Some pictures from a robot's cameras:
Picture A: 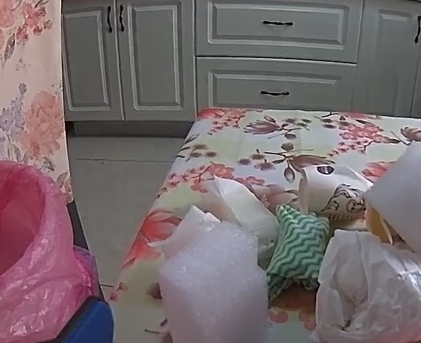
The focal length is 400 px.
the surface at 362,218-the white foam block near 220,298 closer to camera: The white foam block near 220,298
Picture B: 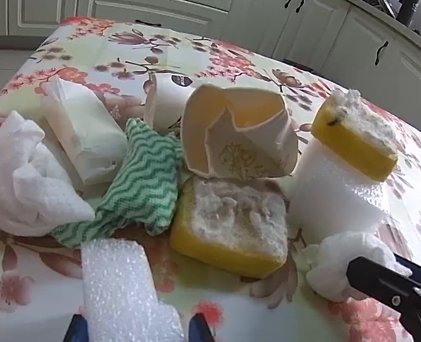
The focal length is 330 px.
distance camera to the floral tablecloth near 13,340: 11.6cm
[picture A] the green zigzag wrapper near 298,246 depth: 27.2cm
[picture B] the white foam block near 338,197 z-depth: 20.4cm
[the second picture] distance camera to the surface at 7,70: 138.1cm
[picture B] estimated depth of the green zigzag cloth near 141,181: 16.9cm
